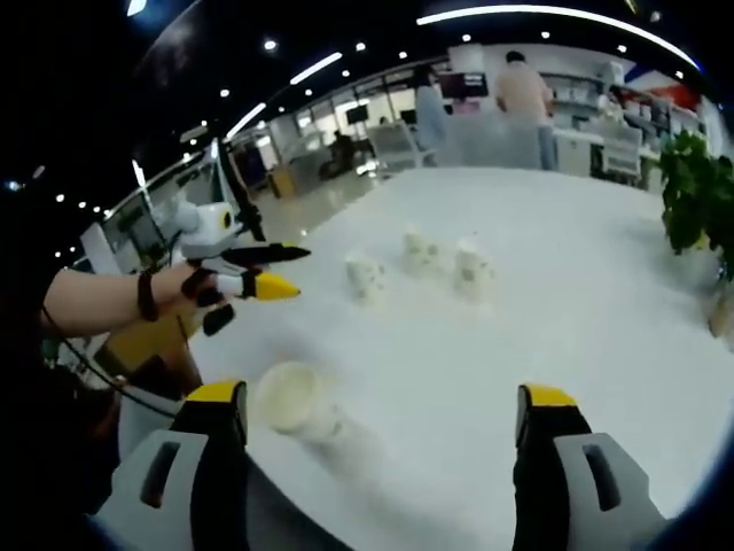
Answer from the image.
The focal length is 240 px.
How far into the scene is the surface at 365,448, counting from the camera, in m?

0.222 metres

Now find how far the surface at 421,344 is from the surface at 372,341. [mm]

73 millimetres

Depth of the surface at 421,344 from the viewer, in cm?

32.1 centimetres

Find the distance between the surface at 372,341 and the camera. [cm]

34.8 centimetres

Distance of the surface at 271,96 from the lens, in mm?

3897 millimetres

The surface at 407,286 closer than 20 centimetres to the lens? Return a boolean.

False

